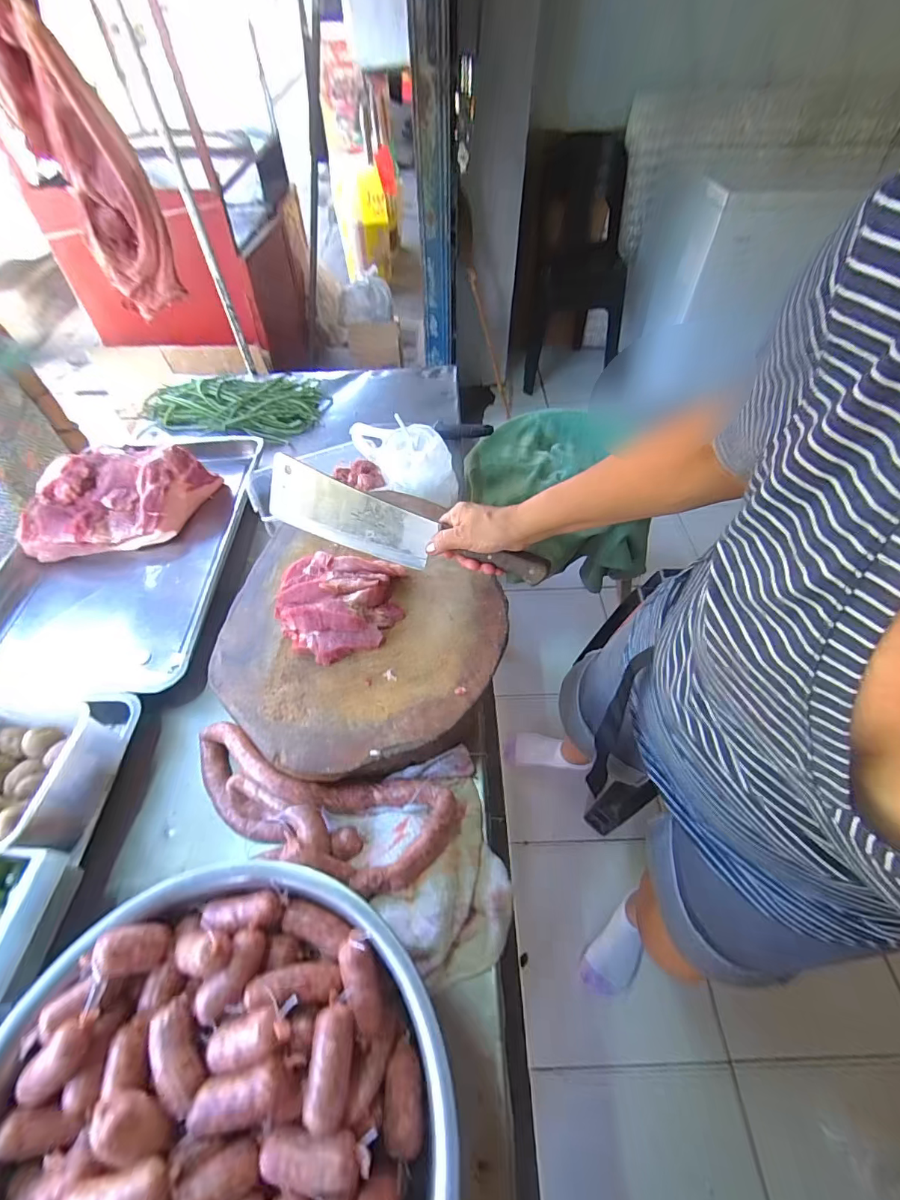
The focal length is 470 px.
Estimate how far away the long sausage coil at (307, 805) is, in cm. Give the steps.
Edge pixels: (199, 746), (462, 819)
True span ~ 32.0 cm
Apparent span = sqrt((462 - 199)**2 + (819 - 746)**2) = 273 px
Depth = focal length * true span / apparent span = 470 * 32.0 / 273 = 55.1 cm
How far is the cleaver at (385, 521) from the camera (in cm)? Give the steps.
Edge pixels: (272, 470), (540, 581)
True span ~ 36.9 cm
Apparent span = sqrt((540 - 272)**2 + (581 - 470)**2) = 290 px
Depth = focal length * true span / apparent span = 470 * 36.9 / 290 = 59.8 cm
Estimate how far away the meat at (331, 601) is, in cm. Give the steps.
Edge pixels: (274, 612), (403, 613)
True span ~ 17.7 cm
Apparent span = sqrt((403 - 274)**2 + (613 - 612)**2) = 129 px
Depth = focal length * true span / apparent span = 470 * 17.7 / 129 = 64.5 cm
